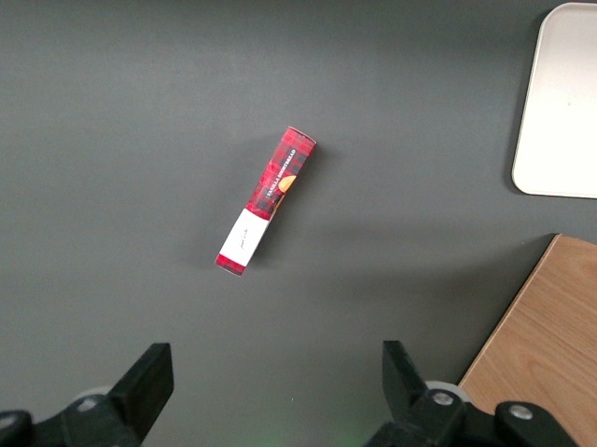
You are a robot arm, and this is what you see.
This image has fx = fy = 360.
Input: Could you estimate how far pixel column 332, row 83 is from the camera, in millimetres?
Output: The depth is 507 millimetres.
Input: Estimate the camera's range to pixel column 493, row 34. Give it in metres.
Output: Somewhere near 0.492 metres.
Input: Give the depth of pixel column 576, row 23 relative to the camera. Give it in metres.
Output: Roughly 0.490 metres.
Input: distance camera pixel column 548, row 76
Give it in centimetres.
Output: It's 50.6 centimetres away.
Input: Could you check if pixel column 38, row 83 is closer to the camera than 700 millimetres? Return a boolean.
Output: true
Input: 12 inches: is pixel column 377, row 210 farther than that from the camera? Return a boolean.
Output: true
